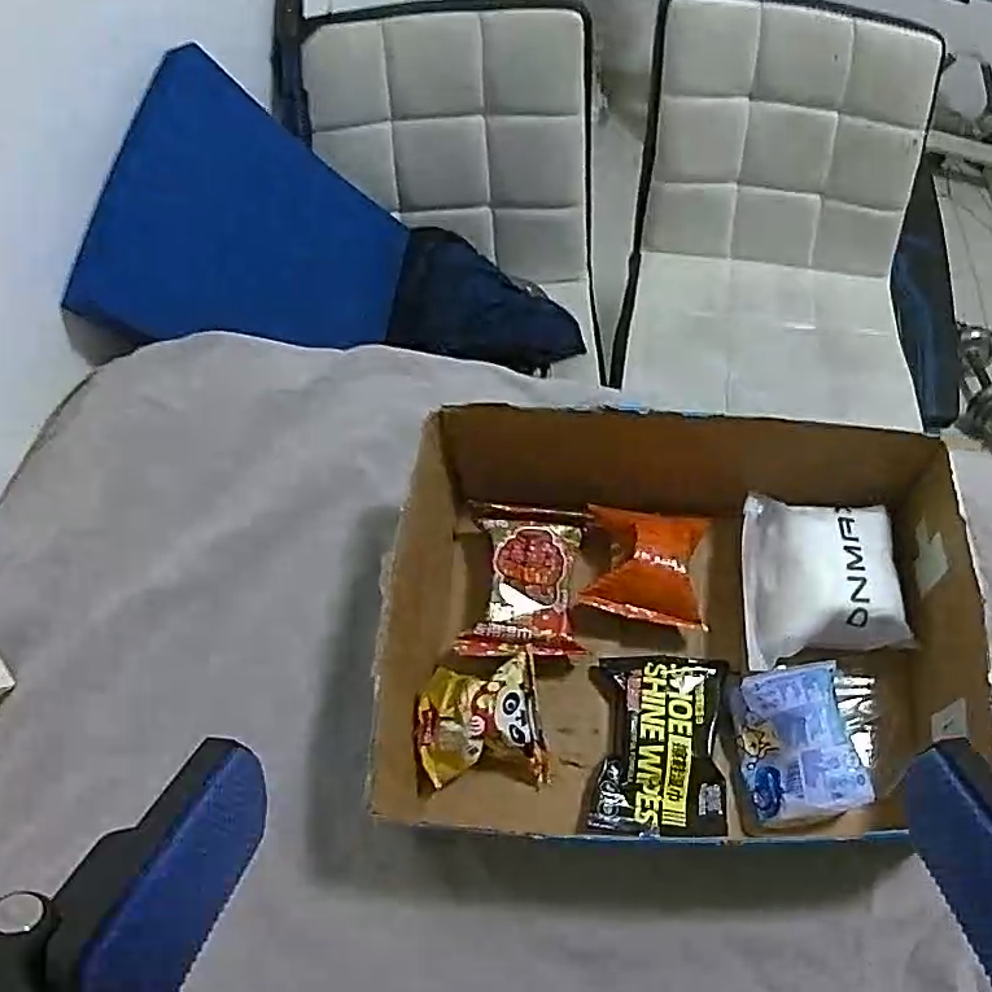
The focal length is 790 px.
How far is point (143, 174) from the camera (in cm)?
58.0
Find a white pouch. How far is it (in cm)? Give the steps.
Location: (825, 580)
Endpoints: (821, 507), (831, 653)
Size in pixels = sqrt((831 - 821)^2 + (653 - 507)^2) = 146 px
Real size ≈ 9.4 cm
Depth = focal length * real size / size in pixels = 790 * 9.4 / 146 = 50.9 cm
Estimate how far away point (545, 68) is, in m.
0.866
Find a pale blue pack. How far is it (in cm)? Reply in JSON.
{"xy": [805, 742], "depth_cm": 43.2}
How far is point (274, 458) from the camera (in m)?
0.557
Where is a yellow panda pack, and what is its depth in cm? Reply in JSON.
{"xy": [481, 722], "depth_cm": 43.1}
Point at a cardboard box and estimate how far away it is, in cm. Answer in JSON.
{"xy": [423, 567], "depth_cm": 46.6}
